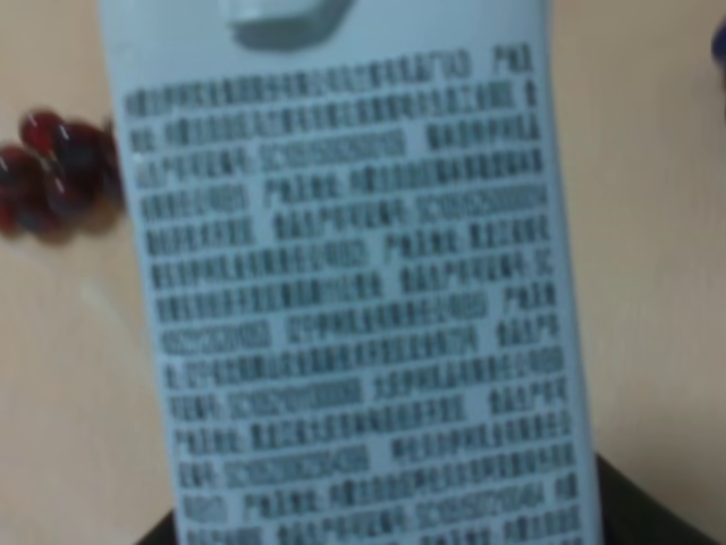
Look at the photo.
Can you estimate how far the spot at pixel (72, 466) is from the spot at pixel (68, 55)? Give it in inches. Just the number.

6.6

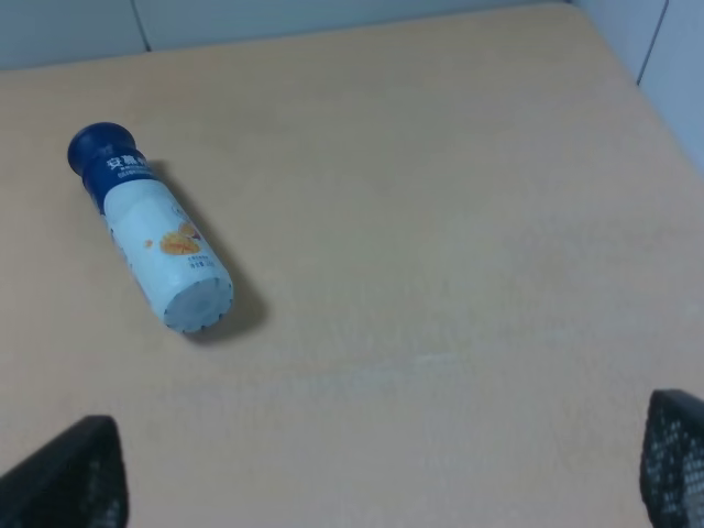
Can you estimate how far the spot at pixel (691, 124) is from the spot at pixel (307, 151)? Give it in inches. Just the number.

12.0

